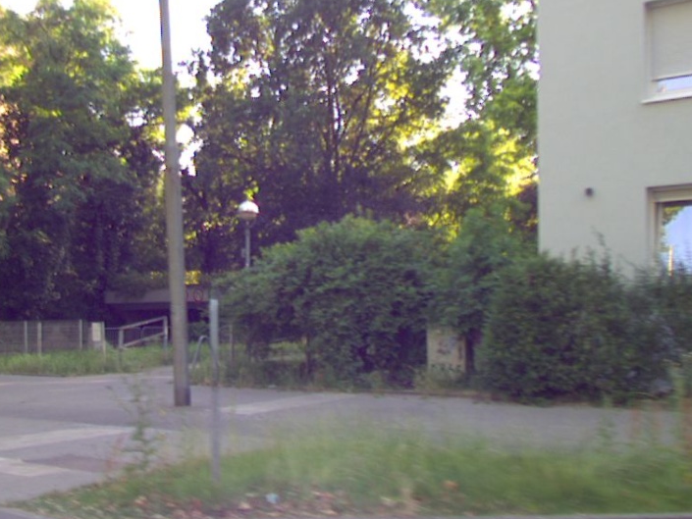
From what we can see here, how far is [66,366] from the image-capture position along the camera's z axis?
72.0 feet

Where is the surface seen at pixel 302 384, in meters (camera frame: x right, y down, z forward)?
(-0.81, 2.20, 17.76)

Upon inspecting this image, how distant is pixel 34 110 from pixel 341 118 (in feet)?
37.6

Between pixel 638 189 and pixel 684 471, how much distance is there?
9188mm

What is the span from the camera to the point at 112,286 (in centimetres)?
4065

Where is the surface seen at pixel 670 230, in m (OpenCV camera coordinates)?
(5.02, -0.44, 16.41)

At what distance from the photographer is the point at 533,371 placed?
48.8 feet

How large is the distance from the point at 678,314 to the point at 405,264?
5.22 meters

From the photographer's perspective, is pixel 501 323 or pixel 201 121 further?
pixel 201 121

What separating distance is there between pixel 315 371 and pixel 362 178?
1669 cm

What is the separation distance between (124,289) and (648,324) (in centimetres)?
2890

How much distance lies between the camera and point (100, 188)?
111ft

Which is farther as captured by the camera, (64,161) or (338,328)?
(64,161)

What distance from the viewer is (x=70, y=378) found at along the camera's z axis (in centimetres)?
2119

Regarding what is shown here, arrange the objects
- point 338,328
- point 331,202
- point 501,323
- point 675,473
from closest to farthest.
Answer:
1. point 675,473
2. point 501,323
3. point 338,328
4. point 331,202

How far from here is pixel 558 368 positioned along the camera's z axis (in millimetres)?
14731

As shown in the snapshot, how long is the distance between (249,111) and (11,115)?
28.3 ft

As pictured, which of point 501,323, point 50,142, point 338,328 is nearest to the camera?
point 501,323

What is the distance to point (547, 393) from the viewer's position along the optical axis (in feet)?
49.0

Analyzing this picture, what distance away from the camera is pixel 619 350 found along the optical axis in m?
14.4

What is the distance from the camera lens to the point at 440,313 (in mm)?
17228

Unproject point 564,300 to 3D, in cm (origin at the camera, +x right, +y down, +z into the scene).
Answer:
(308, 60, 1469)

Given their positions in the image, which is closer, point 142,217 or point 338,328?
point 338,328
